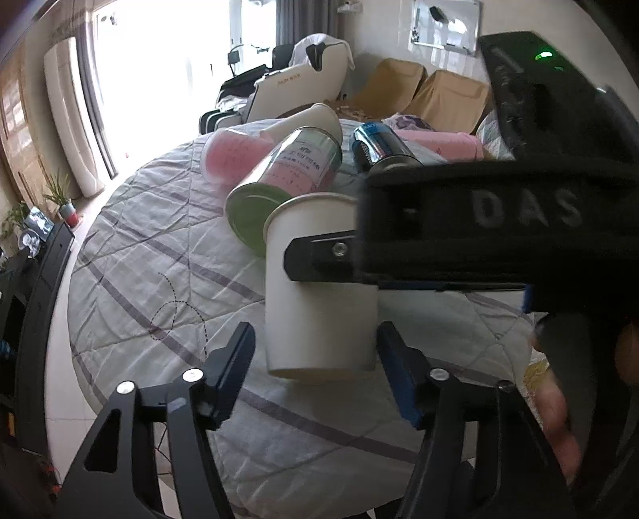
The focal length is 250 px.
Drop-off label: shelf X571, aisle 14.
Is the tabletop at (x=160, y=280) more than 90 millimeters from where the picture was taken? yes
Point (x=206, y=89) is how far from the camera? 1963 millimeters
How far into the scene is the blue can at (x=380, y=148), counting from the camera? 210 millimeters
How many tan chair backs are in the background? There are two tan chair backs.
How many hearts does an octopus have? An octopus has three hearts.
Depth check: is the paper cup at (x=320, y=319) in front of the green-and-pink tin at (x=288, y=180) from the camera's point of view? yes
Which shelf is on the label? The label says shelf X571.
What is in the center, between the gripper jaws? A white paper cup
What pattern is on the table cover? It has stitched quilting lines and darker stripes.
